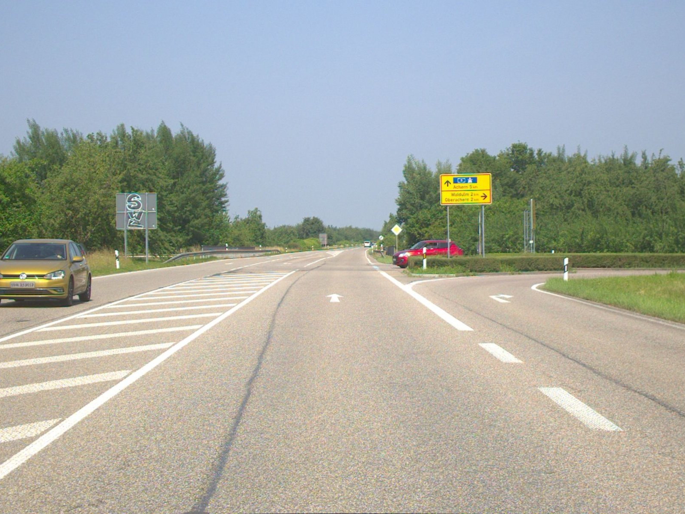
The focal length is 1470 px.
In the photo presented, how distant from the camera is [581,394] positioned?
1398 cm

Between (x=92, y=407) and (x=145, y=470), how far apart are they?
11.2 feet

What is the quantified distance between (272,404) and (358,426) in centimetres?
158

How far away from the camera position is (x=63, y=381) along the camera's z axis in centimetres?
1482

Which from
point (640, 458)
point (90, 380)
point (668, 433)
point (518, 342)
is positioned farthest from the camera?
point (518, 342)

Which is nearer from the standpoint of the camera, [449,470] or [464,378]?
[449,470]

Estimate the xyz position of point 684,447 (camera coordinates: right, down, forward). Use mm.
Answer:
(2460, 1364, 10556)

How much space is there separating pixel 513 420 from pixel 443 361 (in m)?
5.56

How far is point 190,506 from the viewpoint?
26.9 feet

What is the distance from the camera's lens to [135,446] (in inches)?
411

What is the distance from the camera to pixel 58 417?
12.0m

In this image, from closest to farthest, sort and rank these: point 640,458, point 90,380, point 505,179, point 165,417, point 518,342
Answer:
1. point 640,458
2. point 165,417
3. point 90,380
4. point 518,342
5. point 505,179

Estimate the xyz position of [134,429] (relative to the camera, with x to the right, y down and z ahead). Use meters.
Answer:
(-1.61, 1.32, 11.35)

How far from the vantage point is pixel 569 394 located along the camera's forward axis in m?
13.9

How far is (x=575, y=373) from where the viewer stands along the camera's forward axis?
16.0 metres

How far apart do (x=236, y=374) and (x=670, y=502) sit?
8.08 meters

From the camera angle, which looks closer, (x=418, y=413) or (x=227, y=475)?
(x=227, y=475)

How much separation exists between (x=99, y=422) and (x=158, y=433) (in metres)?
0.78

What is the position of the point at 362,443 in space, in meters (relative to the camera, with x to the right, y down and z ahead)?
(0.14, 1.34, 10.64)

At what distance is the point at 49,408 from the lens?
12.6m

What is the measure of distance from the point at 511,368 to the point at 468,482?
766 cm

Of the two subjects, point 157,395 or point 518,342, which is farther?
point 518,342

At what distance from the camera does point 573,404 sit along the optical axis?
43.0ft
